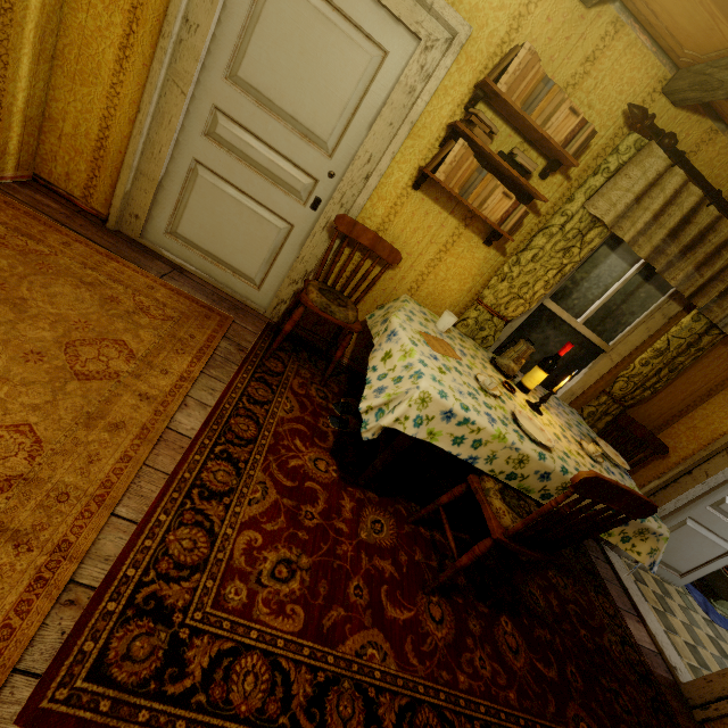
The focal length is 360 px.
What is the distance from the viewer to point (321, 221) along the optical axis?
8.93 feet

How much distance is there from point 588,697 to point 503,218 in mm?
2918

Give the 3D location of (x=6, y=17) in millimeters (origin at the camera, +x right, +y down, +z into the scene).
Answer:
(-1885, -1825, 1918)

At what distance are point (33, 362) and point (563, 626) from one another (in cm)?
336

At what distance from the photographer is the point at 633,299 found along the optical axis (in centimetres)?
303

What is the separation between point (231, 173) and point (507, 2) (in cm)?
199

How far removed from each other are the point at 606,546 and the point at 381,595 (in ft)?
10.0

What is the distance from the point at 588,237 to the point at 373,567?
2564mm

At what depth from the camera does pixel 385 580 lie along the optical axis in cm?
185

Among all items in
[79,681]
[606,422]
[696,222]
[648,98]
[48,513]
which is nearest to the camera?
[79,681]

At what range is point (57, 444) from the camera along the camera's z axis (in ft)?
4.70

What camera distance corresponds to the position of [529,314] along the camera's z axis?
3053 mm

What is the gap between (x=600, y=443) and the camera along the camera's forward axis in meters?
2.84

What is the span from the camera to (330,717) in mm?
1297

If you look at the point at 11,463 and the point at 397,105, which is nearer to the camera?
the point at 11,463

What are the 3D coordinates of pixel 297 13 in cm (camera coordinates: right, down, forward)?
(-40, -211, 218)

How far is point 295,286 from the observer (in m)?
2.98

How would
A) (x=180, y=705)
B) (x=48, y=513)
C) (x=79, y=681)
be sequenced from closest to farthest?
(x=79, y=681) → (x=180, y=705) → (x=48, y=513)

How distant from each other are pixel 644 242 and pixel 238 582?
10.5 ft

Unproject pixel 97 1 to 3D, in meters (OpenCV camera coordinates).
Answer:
(-1.57, -2.13, 2.14)

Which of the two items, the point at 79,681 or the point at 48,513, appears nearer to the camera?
the point at 79,681

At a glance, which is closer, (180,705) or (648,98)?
(180,705)

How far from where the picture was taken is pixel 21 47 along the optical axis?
81.4 inches
